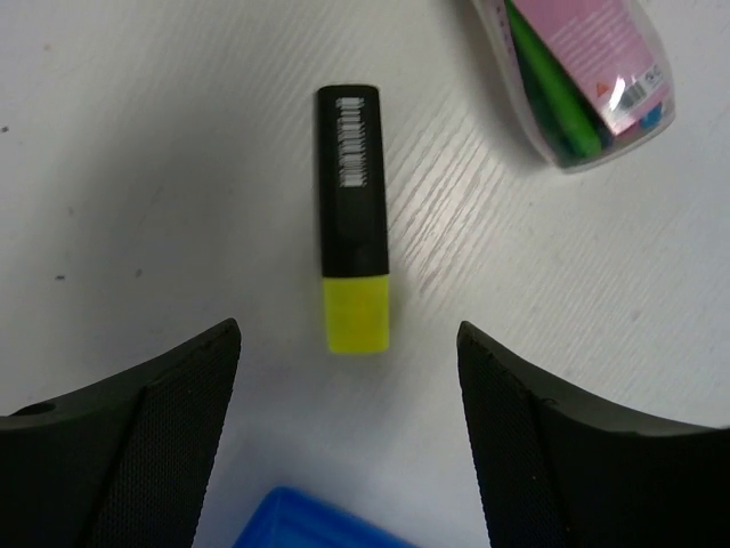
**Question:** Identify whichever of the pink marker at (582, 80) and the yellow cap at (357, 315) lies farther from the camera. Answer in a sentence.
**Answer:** The yellow cap is further.

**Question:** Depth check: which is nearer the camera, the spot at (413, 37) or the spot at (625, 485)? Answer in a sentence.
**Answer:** The spot at (625, 485) sits closer.

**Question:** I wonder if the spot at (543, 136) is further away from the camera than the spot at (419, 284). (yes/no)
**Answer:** no

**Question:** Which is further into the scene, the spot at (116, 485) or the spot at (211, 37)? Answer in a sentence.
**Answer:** The spot at (211, 37) sits farther back.

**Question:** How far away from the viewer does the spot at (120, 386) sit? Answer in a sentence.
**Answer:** I'd estimate 9.0 centimetres.

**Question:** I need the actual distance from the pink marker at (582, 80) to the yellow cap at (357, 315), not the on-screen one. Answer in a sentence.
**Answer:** It's about 11.3 centimetres.

